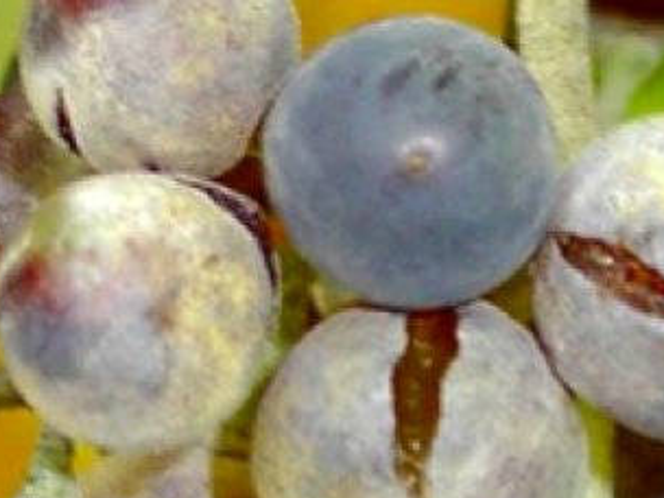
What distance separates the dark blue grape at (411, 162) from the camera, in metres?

Roughly 0.140 m from the viewpoint.

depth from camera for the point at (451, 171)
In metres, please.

Looks like 0.140 m.

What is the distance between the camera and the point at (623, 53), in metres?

Roughly 0.193 m.

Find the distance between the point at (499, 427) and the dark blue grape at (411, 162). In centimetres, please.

I get 1.1 cm.

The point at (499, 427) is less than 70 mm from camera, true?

no

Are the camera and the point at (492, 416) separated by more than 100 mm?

yes

